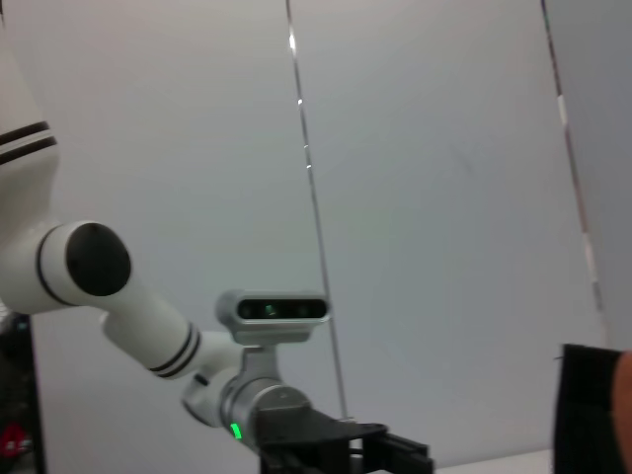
Pick the farther one: point x=327, y=404 or point x=255, y=356.
Point x=327, y=404.
Tell me the distance between the camera and point x=569, y=170. Roughly is fine. Don't use digits.
Nine hundred twenty-three millimetres.
Camera-to-point x=377, y=98 range? Roughly is fine. Don't use digits.
Eight hundred ninety millimetres.
If I'm looking through this camera, how far away is point x=359, y=40? Roughly is fine. Don't use digits.
Eight hundred ninety-four millimetres.
Camera distance of point x=185, y=432? Roughly is fine. Don't use digits.
Eight hundred fourteen millimetres.
Along the viewing direction, how far away is point x=137, y=128? Roughly is fine. Don't use digits.
Eight hundred thirty-four millimetres.
